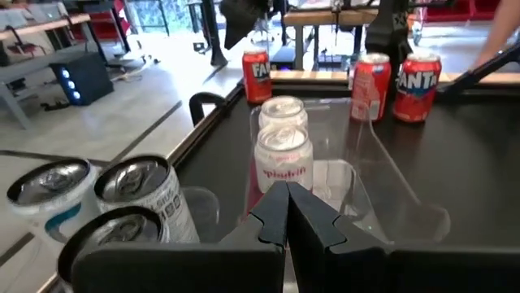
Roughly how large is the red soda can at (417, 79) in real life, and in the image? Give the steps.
Real span ≈ 12.7 cm
Endpoints: (408, 121), (424, 53)
Span in the image = sqrt((424 - 408)^2 + (121 - 53)^2) = 70 px
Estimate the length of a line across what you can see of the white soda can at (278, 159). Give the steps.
Real span ≈ 6.2 cm
Endpoints: (255, 159), (312, 159)
Span in the image = 312 - 255 = 57 px
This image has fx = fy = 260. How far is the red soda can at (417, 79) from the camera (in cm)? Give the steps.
Distance from the camera = focal length * real span / span in the image = 260 * 12.7 / 70 = 47.2 cm
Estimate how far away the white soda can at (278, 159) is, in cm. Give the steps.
Distance from the camera = focal length * real span / span in the image = 260 * 6.2 / 57 = 28.3 cm
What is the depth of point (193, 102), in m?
0.650
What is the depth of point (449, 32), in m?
3.735
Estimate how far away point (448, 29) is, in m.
3.855
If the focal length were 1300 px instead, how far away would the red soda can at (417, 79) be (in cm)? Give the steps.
Distance from the camera = focal length * real span / span in the image = 1300 * 12.7 / 70 = 235.9 cm
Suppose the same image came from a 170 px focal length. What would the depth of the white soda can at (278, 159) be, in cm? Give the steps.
Distance from the camera = focal length * real span / span in the image = 170 * 6.2 / 57 = 18.5 cm
